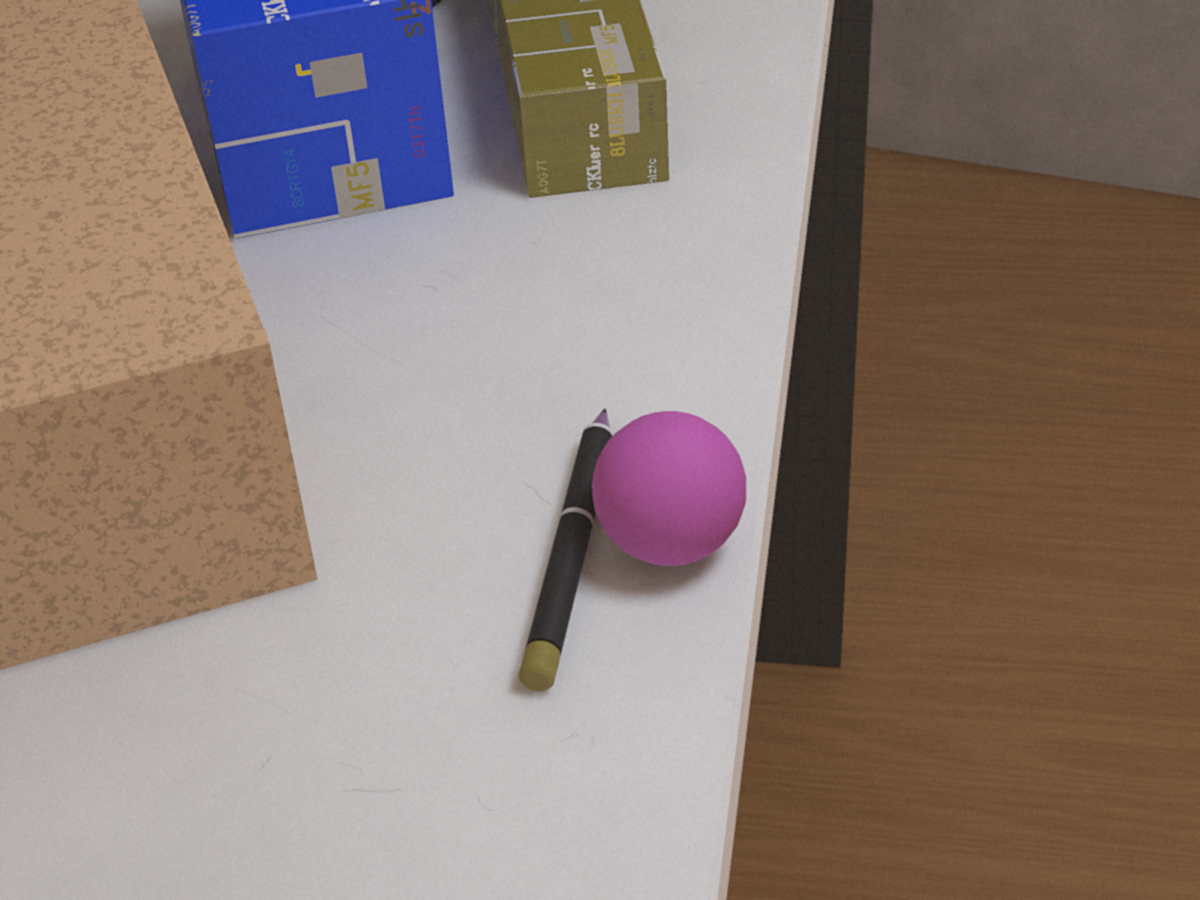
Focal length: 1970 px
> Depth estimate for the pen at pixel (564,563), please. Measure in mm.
504 millimeters
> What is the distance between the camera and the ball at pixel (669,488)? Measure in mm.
488 millimeters
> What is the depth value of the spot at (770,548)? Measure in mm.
1340 millimeters
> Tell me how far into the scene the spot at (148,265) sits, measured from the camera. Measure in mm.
488 millimeters
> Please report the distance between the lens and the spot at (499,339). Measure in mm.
589 millimeters
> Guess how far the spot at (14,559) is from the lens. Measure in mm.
477 millimeters
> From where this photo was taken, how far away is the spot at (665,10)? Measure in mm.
732 millimeters
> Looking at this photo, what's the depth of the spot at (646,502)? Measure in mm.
489 millimeters
